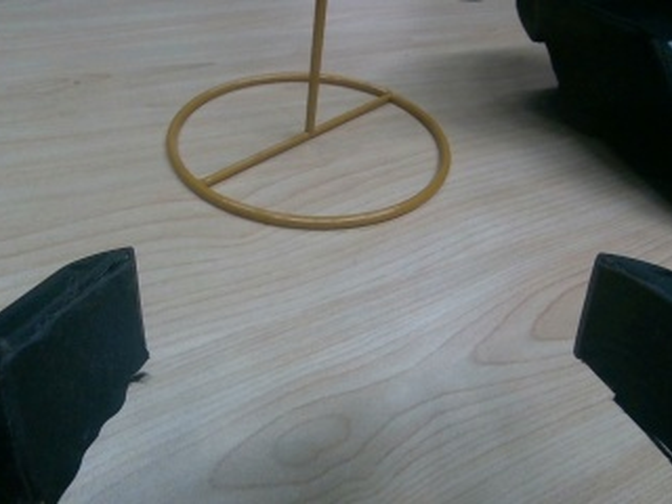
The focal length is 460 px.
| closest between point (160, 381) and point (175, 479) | Point (175, 479) |
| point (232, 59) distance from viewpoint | 34.0 cm |
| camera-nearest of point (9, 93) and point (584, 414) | Point (584, 414) |
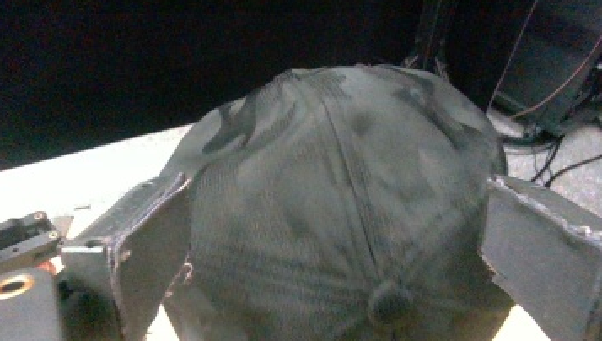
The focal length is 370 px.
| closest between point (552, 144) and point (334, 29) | Point (334, 29) |
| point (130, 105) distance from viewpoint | 116.5 cm |
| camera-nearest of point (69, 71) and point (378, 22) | Point (69, 71) |
